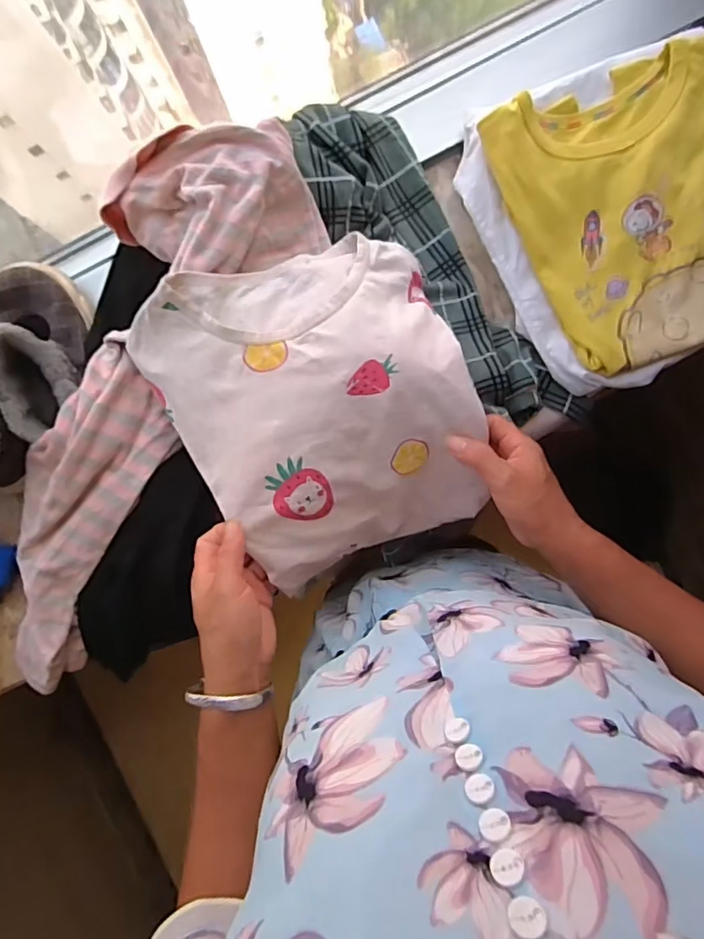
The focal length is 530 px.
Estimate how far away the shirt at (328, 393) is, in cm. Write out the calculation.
Opposite edges: (164, 277), (303, 589)
Actual size ~ 30.4 cm
Size in the image = sqrt((303 - 164)**2 + (589 - 277)**2) = 342 px
Distance = focal length * actual size / size in the image = 530 * 30.4 / 342 = 47.1 cm
